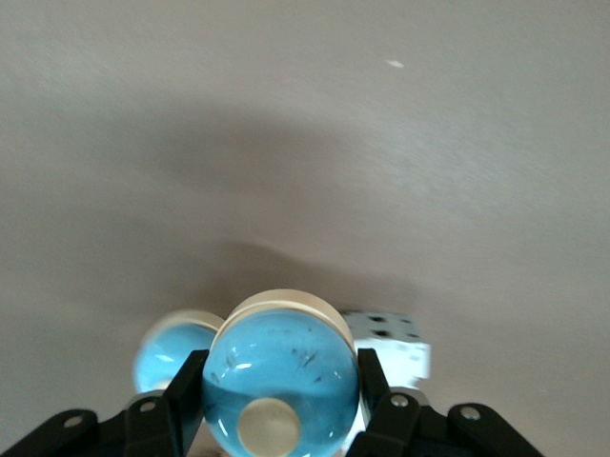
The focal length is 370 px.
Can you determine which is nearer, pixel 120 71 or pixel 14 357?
pixel 120 71

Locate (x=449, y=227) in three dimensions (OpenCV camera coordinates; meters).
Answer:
(0.082, -0.002, 0.212)

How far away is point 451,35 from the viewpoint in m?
0.19

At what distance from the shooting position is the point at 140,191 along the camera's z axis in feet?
0.71

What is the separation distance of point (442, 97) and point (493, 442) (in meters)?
0.17

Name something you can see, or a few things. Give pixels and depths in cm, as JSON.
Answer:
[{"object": "white block", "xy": [396, 347], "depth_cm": 19.3}, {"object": "blue bell", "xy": [282, 386], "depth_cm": 11.8}]

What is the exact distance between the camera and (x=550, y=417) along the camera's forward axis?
0.766 feet

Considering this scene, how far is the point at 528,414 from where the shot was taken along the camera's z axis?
0.23 metres

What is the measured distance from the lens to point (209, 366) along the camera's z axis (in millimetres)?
131

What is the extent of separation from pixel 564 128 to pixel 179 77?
0.692ft

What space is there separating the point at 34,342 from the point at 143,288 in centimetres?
8.6

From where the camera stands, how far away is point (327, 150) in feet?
0.67

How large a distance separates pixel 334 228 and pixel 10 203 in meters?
0.20

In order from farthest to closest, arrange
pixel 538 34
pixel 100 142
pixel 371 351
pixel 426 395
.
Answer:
pixel 426 395 > pixel 100 142 > pixel 538 34 > pixel 371 351

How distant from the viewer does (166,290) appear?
0.23 m

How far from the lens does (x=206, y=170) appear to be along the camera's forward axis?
0.21 m

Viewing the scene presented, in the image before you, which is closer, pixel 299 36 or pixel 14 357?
pixel 299 36

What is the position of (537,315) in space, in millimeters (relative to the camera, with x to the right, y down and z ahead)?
(139, 52, 221)
